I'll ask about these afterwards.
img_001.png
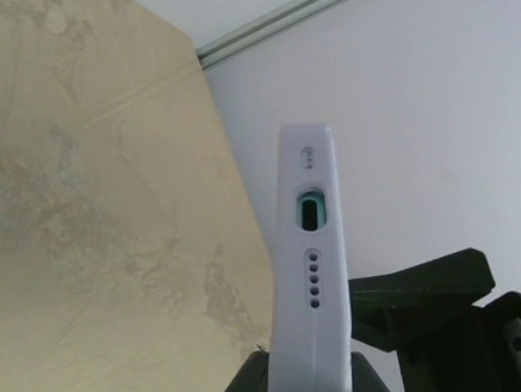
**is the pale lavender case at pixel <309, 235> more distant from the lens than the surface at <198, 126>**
No

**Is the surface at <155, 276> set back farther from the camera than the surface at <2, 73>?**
Yes

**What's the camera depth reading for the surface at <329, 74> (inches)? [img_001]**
31.0

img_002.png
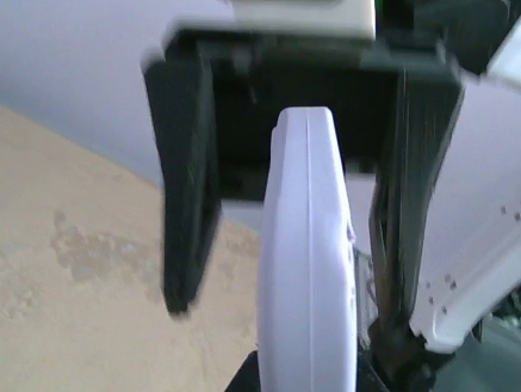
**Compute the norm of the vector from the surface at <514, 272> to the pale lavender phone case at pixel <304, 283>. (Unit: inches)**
17.1

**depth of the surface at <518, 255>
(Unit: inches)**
15.9

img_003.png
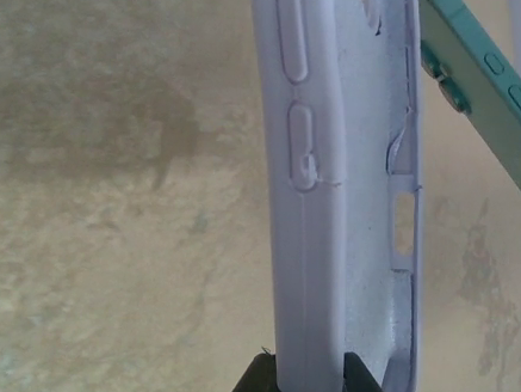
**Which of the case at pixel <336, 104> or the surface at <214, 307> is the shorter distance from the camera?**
case at pixel <336, 104>

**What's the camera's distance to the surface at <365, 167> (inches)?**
4.4

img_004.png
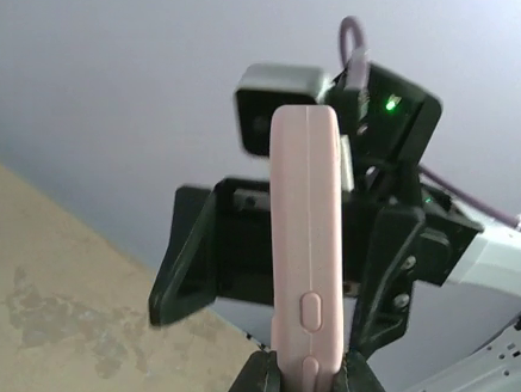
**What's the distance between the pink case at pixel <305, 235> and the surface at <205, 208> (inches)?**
6.4

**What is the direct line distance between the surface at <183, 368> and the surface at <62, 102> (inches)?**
17.4

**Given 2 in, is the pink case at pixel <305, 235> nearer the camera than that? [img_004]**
No

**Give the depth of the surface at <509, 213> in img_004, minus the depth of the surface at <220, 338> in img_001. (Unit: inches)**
7.6

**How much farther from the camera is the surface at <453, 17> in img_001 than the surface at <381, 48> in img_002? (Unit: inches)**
22.0

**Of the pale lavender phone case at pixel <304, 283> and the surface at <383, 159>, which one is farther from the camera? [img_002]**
surface at <383, 159>

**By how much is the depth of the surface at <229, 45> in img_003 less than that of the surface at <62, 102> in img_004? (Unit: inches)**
20.1

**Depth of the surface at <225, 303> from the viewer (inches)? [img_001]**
22.0

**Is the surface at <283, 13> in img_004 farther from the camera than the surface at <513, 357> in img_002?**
No

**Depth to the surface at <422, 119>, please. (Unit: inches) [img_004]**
12.0

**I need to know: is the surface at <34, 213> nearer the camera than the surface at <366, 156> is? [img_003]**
No

